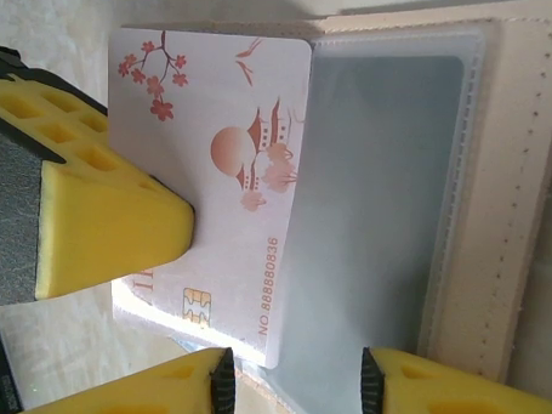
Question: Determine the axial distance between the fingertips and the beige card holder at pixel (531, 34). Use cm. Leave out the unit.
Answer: 1.5

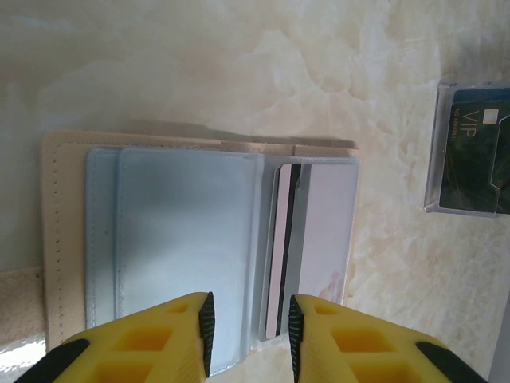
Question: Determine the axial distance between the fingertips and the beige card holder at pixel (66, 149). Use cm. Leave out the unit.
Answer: 2.1

